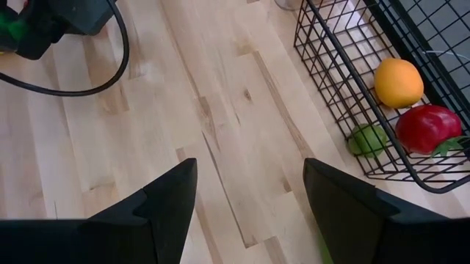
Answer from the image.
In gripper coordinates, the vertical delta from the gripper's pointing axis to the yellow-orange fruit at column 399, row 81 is 4 mm up.
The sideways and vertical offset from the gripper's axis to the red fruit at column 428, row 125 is 241 mm to the right and 44 mm down.
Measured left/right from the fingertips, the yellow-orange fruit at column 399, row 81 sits 222 mm to the right.
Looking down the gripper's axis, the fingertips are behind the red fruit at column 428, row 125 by 190 mm.
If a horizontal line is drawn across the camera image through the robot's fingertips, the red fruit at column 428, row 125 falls above it.
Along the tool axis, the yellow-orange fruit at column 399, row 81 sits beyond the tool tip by 238 mm.
